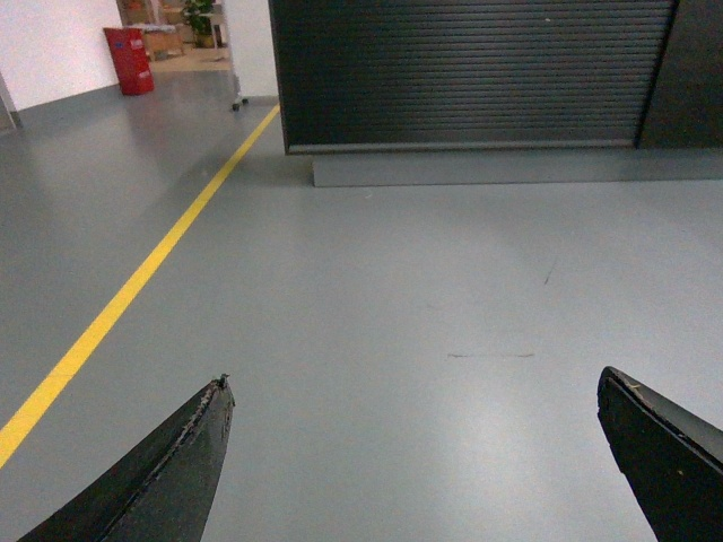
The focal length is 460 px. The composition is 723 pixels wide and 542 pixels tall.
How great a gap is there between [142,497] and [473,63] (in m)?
1.713

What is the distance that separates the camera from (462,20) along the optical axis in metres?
1.482

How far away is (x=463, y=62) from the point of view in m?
1.544

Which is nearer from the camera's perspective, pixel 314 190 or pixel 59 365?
pixel 59 365

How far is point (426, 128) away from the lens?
1646 millimetres

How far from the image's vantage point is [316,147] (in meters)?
1.663

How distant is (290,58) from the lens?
152.2 cm

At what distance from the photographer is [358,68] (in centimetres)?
154.1

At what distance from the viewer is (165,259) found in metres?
1.357

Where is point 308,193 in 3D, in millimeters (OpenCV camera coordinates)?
(-246, -339, 1786)

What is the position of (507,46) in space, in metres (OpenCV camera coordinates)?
(0.460, -0.788, 1.526)

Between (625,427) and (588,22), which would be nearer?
(625,427)

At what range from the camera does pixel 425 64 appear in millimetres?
1543

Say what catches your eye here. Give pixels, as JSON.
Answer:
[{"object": "red bin", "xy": [130, 60]}]

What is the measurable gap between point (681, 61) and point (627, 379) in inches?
77.02

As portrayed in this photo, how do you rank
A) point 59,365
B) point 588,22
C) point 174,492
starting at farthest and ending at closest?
point 588,22, point 59,365, point 174,492

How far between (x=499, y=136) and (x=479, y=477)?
130.2 centimetres

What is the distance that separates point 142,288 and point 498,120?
1.305 m
